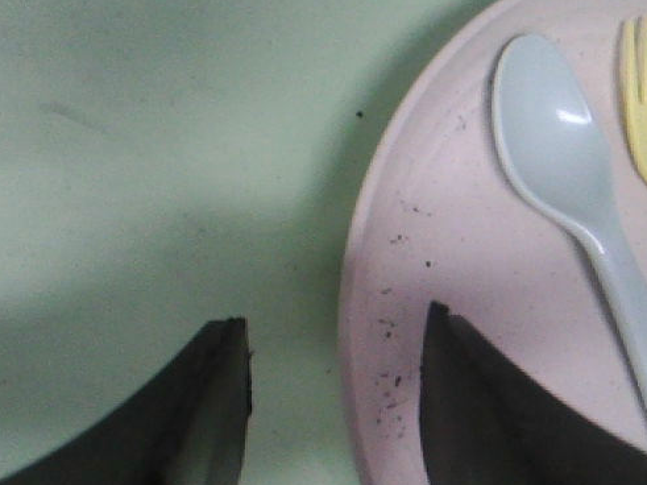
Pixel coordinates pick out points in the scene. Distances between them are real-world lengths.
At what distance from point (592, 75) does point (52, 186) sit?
145mm

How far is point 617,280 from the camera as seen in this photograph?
6.91 inches

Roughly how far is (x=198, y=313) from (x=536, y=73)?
106 millimetres

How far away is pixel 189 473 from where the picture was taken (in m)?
0.084

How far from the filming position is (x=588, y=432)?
0.078 metres

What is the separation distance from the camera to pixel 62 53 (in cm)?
15.0

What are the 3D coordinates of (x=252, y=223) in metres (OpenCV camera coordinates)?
(-0.018, -0.005, 0.160)

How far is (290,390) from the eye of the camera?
0.160 metres

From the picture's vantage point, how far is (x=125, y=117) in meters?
0.154

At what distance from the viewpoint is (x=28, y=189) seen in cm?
14.7

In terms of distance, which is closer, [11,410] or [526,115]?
[11,410]

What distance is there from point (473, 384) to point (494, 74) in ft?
0.319

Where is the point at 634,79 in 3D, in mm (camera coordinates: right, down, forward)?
(89, -47, 183)

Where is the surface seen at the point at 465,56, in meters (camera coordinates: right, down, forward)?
(0.034, -0.045, 0.153)

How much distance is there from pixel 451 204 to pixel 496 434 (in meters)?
0.093

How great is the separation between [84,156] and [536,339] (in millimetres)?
125

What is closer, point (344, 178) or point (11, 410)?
point (11, 410)

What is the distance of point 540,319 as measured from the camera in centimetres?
17.6

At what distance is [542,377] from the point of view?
0.176m

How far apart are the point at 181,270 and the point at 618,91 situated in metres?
0.133

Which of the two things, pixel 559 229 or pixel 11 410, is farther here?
pixel 559 229
